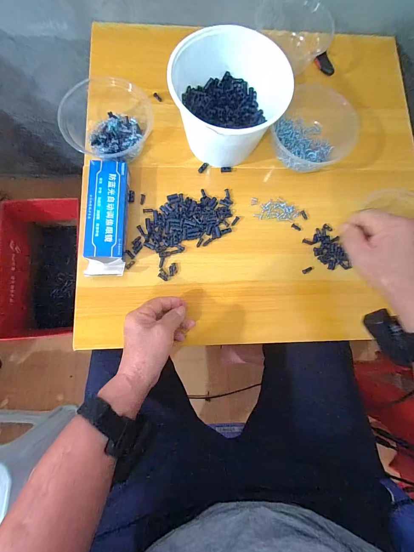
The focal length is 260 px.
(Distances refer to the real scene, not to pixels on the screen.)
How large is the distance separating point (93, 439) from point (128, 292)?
202 millimetres

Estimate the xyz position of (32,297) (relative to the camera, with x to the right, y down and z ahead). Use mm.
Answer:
(-561, 69, 827)

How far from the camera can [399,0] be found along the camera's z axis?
2.020ft

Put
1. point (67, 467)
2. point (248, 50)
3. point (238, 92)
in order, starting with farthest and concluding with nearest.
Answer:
point (238, 92) → point (248, 50) → point (67, 467)

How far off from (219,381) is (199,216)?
24.52 inches

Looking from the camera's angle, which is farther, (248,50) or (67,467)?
(248,50)

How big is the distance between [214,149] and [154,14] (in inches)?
11.67

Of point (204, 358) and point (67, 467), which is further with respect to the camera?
point (204, 358)

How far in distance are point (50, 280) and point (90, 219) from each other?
0.617 m

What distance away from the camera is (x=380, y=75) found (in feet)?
1.621

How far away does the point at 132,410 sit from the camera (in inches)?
11.35

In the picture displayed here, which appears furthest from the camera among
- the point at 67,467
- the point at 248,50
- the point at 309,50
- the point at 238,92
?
the point at 309,50

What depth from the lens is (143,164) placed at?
439 millimetres

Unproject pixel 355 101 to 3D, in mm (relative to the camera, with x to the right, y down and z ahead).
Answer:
(272, -321, 474)

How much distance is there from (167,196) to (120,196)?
2.96 inches

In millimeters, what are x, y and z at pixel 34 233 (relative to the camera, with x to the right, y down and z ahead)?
(-543, -135, 813)

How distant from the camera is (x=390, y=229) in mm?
282

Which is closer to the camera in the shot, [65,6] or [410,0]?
[65,6]

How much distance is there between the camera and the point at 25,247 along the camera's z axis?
0.796m

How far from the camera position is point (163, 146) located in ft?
1.477

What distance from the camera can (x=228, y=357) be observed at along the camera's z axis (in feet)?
2.825

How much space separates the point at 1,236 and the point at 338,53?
903mm

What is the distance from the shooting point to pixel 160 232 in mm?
417
